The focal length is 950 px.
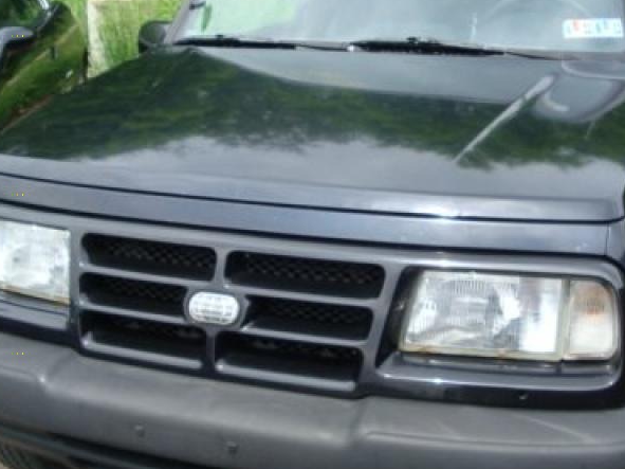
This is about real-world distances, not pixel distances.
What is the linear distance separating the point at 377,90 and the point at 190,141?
0.56 m

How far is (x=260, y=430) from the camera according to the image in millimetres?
1933

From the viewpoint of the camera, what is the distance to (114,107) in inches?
103

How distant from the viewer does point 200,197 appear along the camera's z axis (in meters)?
2.08

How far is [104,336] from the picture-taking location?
2.20 meters

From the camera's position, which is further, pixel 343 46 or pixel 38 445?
pixel 343 46

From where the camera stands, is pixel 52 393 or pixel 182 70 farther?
pixel 182 70

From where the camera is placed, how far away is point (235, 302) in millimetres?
2048

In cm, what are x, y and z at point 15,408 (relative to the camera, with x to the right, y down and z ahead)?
(-67, 39, 215)

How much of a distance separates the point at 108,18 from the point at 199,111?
5.05 meters

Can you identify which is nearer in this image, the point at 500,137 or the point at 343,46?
the point at 500,137

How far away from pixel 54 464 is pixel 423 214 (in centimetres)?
142

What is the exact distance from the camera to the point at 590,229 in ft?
6.28

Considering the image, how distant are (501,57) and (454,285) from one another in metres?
1.07

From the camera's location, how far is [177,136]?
2.34 m

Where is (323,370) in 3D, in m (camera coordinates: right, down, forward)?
(0.02, 0.29, 2.04)

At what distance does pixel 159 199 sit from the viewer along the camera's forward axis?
6.92ft

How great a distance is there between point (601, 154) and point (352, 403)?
80cm

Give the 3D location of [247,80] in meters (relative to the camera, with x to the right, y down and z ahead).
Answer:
(-0.18, -0.44, 2.72)

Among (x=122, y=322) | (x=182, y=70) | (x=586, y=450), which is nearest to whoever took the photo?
(x=586, y=450)

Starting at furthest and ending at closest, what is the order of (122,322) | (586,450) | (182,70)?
(182,70)
(122,322)
(586,450)

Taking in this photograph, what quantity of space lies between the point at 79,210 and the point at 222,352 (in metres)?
0.47

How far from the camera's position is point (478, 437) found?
1847 millimetres
